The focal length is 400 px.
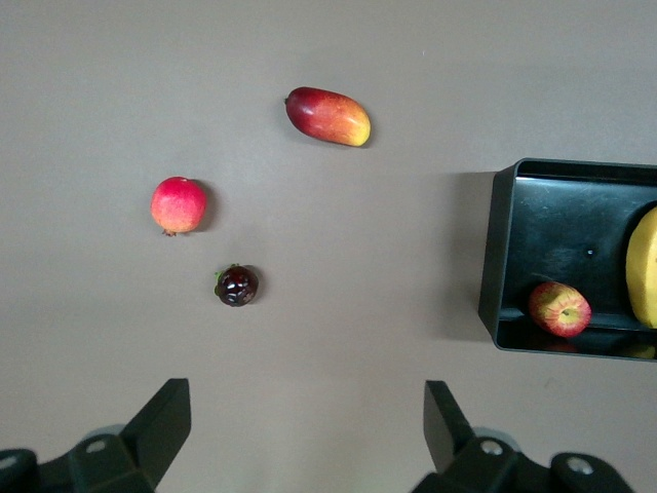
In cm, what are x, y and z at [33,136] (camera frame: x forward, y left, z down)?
(61.0, 46.1, -17.8)

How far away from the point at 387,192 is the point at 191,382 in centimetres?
44.2

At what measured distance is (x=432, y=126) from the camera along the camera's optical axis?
1.867 ft

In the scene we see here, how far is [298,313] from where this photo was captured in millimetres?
624

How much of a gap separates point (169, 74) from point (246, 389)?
502 mm

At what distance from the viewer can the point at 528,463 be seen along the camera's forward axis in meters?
0.107

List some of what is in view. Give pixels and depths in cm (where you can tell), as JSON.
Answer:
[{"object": "box", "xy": [497, 257], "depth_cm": 51.8}, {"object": "banana", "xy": [645, 268]}, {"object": "oblong red-yellow fruit", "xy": [329, 116], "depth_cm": 52.5}, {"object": "pinkish-red round fruit", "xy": [179, 204], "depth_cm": 54.6}, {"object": "apple", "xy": [561, 309], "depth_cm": 53.0}, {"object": "small dark round fruit", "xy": [237, 286], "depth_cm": 57.3}]

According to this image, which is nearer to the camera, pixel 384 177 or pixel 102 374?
pixel 384 177

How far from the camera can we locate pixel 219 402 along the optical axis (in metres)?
0.656

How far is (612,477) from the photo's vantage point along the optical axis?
0.093 meters

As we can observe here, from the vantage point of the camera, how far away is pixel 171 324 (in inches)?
25.23

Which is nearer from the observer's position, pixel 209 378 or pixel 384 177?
pixel 384 177

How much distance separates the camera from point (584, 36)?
1.769 ft

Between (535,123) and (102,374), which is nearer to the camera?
(535,123)

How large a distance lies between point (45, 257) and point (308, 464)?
0.548 m

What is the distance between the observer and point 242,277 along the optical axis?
578 mm

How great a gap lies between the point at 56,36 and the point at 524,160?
0.681 metres

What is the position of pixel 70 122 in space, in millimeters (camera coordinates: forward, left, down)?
(603, 400, -196)
